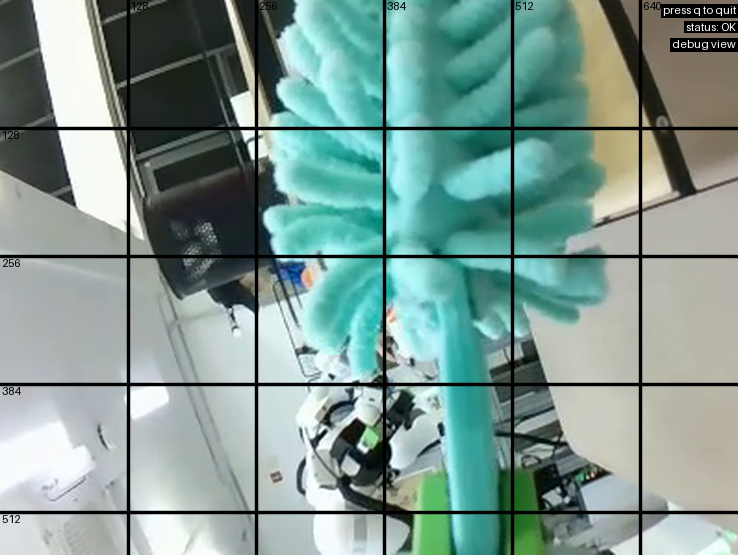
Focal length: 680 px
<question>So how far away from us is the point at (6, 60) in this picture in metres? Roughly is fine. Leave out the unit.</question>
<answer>4.7</answer>
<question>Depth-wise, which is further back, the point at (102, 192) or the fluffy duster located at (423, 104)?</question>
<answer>point at (102, 192)</answer>
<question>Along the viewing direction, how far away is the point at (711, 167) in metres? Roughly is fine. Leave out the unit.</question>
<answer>0.5</answer>
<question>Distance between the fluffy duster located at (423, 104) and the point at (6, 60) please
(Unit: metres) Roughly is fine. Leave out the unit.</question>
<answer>5.7</answer>
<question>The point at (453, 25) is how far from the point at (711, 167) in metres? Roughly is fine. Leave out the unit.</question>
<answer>0.5</answer>
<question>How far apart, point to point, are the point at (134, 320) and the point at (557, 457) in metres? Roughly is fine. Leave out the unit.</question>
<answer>3.7</answer>
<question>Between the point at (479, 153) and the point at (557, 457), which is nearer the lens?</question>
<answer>point at (479, 153)</answer>
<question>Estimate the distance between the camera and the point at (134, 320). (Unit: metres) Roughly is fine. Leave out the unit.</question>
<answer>5.1</answer>
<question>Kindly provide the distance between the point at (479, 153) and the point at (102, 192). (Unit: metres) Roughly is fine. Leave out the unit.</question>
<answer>5.6</answer>
